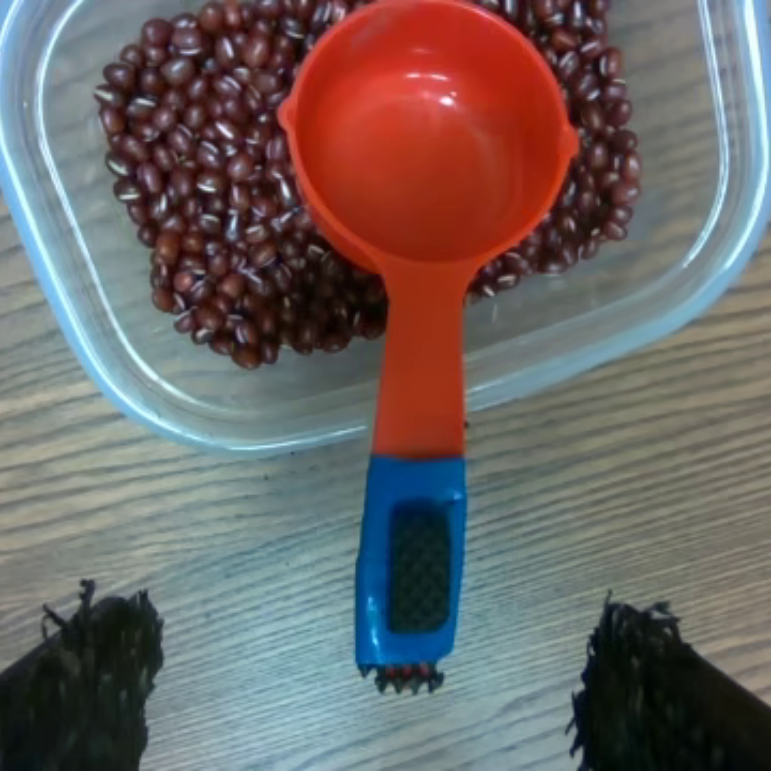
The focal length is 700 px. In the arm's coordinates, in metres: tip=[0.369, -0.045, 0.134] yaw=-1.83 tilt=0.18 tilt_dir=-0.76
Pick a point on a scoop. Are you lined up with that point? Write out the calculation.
Scoop: pixel (431, 135)
Spot straight below the gripper: (366, 539)
Error right in the picture ~ 0.020 m
Error up in the picture ~ 0.072 m
Picture right, in the arm's axes = (cos(yaw), sin(yaw)) = (cos(-1.83), sin(-1.83)) = (-0.256, -0.967)
Picture up, in the arm's axes = (-sin(yaw), cos(yaw)) = (0.967, -0.256)
Move = error right * picture right + error up * picture up = 0.020 * (-0.256, -0.967) + 0.072 * (0.967, -0.256) = (0.065, -0.038) m
Goal = tip + move = (0.369, -0.045) + (0.065, -0.038) = (0.434, -0.083) m
Distance to move = sqrt(0.065**2 + (-0.038)**2) = 0.075 m
Lined up (within 0.02 m)? 0.075 >= 0.02, so no
